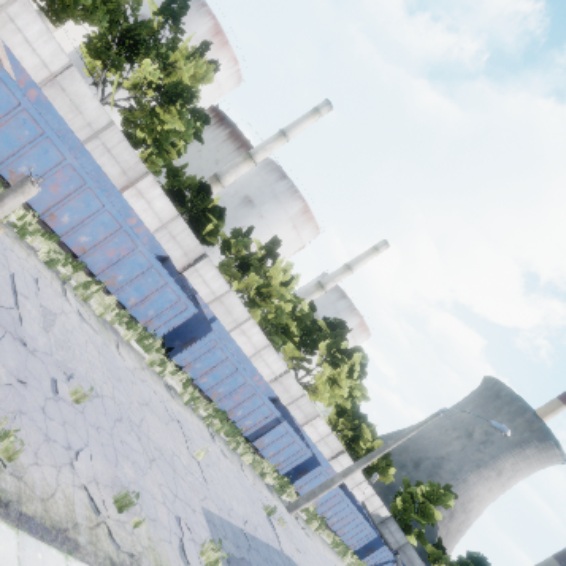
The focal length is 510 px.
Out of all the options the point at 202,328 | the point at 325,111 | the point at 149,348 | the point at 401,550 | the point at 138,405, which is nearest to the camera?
the point at 138,405

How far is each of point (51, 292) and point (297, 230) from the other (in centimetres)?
5588

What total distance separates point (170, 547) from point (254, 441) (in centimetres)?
1560

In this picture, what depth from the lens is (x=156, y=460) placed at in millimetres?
12573

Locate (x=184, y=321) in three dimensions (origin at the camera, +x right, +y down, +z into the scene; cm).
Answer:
(-396, 149, 1964)

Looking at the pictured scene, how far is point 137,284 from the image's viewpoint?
17800 millimetres

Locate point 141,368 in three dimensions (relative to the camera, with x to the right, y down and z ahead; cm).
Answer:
(-473, 283, 1634)

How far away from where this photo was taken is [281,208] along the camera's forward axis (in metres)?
65.4

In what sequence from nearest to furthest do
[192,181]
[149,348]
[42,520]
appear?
[42,520] < [149,348] < [192,181]

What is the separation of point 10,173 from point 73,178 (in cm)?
185

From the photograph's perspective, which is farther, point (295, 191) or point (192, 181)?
point (295, 191)

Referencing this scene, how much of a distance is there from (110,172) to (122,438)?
14.3 meters

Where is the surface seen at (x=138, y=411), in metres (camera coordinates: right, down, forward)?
(-4.00, 3.51, 13.53)

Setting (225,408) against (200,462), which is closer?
(200,462)

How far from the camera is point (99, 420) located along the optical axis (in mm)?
10707

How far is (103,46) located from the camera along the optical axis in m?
23.2

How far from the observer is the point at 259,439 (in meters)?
25.9

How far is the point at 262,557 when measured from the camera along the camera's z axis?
16.4 meters

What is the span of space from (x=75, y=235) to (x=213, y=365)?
8.71 m

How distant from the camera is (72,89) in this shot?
1937cm

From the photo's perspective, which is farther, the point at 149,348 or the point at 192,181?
the point at 192,181

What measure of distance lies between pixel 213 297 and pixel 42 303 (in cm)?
1710

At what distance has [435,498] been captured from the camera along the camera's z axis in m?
55.2
